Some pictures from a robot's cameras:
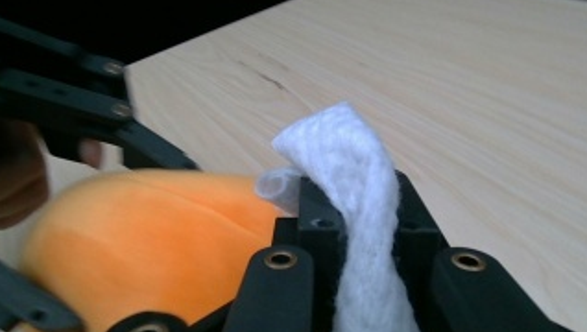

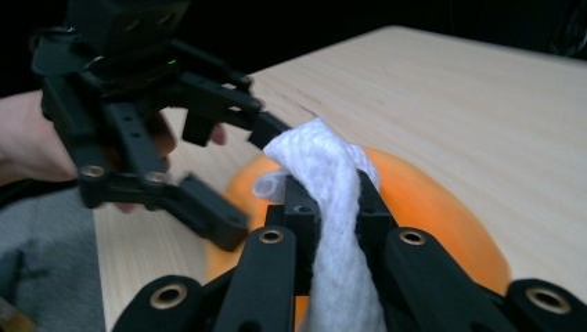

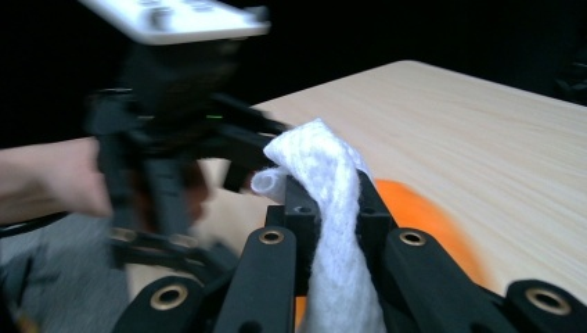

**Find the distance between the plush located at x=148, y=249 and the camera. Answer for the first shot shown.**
4.1 inches.

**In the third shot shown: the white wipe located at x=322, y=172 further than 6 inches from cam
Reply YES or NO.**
NO.

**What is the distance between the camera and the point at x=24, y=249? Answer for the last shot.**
49.1 inches.

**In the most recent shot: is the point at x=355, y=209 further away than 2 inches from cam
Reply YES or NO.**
YES.

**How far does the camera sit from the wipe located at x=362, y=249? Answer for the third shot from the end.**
3.0 inches.

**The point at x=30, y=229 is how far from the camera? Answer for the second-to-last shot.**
50.2 inches.

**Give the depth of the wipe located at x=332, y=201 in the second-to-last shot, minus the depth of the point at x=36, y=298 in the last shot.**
-37.9 inches.

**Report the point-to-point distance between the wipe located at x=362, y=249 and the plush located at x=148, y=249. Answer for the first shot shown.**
2.2 inches.

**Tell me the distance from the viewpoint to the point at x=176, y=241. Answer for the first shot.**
4.1 inches.

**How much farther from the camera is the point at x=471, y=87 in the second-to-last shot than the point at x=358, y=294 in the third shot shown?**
12.5 inches.

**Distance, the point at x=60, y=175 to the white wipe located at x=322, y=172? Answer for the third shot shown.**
7.8 inches.

